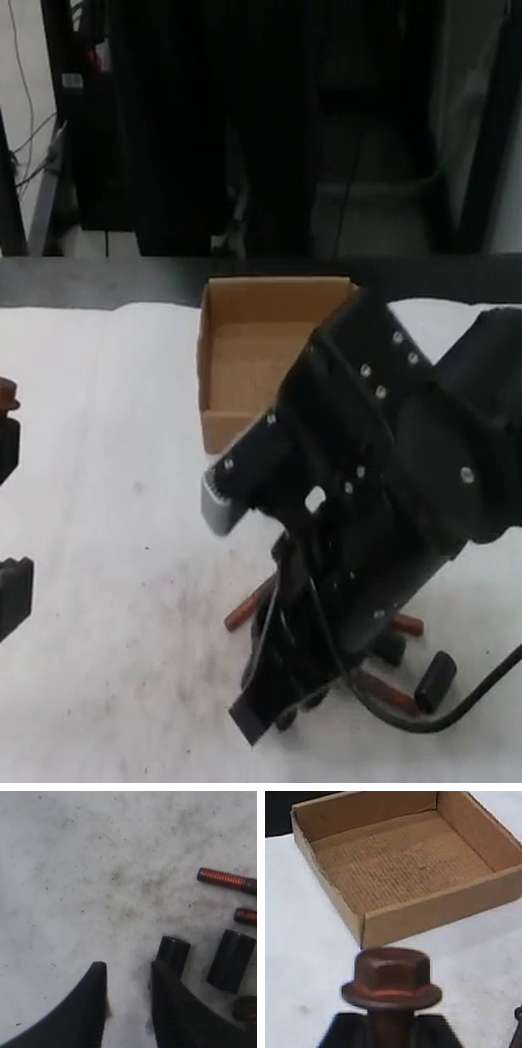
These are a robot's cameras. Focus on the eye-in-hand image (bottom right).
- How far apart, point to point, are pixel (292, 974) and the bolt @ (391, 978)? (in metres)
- Approximately 0.319 m
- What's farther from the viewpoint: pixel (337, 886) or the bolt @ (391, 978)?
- Pixel (337, 886)
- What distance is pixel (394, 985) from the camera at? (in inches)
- Approximately 4.4 in
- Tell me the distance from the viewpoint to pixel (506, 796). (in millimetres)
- Approximately 597 mm
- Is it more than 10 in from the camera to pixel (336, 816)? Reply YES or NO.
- YES
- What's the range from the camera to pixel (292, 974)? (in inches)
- Approximately 16.5 in
